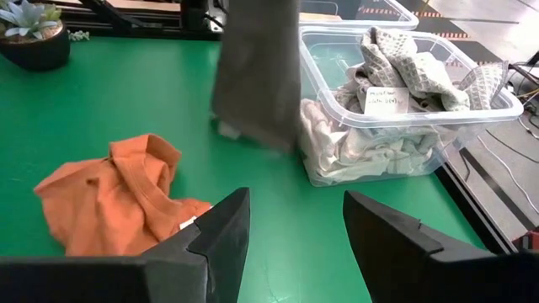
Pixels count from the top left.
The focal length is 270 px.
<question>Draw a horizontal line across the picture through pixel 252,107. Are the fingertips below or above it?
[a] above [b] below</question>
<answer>[b] below</answer>
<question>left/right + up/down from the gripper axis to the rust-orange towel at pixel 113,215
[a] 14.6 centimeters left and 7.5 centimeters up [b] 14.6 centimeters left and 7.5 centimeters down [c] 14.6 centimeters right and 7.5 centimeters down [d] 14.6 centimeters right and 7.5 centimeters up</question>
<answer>[b] 14.6 centimeters left and 7.5 centimeters down</answer>
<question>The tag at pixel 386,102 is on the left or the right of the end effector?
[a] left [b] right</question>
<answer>[b] right</answer>
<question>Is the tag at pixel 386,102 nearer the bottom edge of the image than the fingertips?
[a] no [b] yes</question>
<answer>[a] no</answer>
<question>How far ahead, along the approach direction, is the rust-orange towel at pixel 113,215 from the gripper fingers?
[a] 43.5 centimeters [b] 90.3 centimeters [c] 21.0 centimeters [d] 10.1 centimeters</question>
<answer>[d] 10.1 centimeters</answer>
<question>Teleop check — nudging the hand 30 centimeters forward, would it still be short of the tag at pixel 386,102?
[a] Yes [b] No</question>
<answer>[b] No</answer>
